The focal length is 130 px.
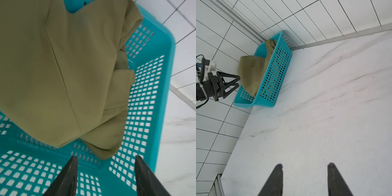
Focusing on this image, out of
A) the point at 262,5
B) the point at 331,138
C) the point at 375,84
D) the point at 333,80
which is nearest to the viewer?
the point at 375,84

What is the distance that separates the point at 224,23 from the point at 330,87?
0.606 m

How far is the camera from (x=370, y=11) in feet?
1.100

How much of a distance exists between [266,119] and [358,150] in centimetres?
41.8

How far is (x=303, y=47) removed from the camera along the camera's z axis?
2.069ft

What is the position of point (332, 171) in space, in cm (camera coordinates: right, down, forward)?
(2.4, 4.3, 8.3)

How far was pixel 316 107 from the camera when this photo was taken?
41.8 centimetres

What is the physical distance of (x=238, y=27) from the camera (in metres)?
0.707

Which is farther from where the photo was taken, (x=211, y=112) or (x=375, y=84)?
(x=211, y=112)

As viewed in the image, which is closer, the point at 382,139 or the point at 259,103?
the point at 382,139

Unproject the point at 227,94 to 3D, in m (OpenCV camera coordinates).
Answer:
(-0.262, -0.013, 0.555)

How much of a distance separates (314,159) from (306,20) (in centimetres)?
43.6

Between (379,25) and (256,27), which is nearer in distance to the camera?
(379,25)

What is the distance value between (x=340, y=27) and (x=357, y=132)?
327 mm

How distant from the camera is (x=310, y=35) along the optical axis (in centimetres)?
54.3

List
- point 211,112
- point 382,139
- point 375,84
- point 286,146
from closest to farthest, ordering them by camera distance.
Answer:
point 382,139 → point 375,84 → point 286,146 → point 211,112

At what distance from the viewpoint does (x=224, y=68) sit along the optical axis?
69.8cm

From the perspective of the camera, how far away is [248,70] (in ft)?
2.285

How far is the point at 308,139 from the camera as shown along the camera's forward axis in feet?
1.285

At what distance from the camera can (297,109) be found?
48.4 cm

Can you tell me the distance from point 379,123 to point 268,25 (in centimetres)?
59.6

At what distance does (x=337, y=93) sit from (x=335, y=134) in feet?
0.368

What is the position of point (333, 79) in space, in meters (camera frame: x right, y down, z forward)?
(0.126, -0.055, 0.412)
